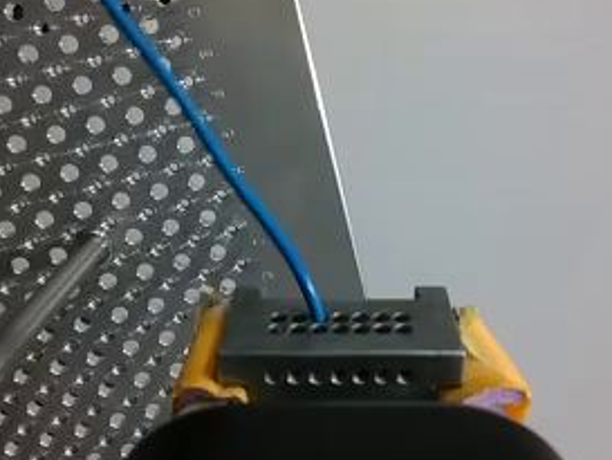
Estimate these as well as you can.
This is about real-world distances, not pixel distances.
Q1. How far would I have to move to get from the point at column 299, row 37 to the point at column 523, row 54 in a straight line?
A1. 13.3 cm.

Q2. How much distance separates the camera from the point at column 415, row 180?
A2. 39.0 cm.

Q3. How far off is the point at column 353, row 34 from the point at column 240, row 322?
A3. 28.7 cm.

Q4. Camera-to-point at column 299, row 37 range?
A4. 34.1 cm.

Q5. Check: the point at column 375, row 283 nearer than 90 cm to camera? True or false?
A5. True.

Q6. depth from camera for the point at column 523, row 54
A6. 38.1 cm.

Q7. does the point at column 319, row 333 sit closer to the lens than the point at column 353, row 34 does
True or false?
A7. True.

Q8. How far into the scene is the point at column 240, row 322, counting from the camera?
A8. 11.8 cm.

